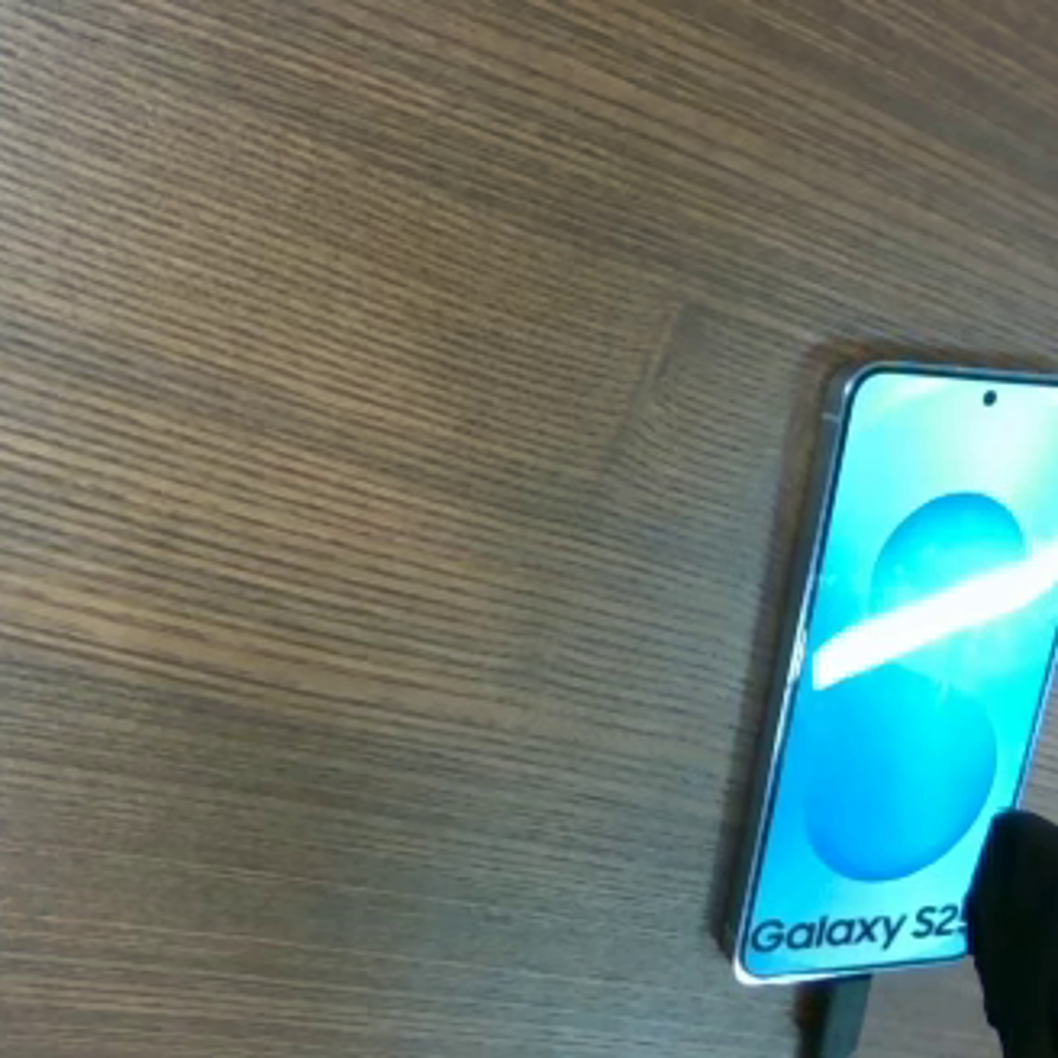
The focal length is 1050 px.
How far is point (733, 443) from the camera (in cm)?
21.5
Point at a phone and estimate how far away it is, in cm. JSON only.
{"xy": [969, 446], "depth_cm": 22.2}
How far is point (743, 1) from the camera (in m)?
0.192
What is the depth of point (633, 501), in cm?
21.2
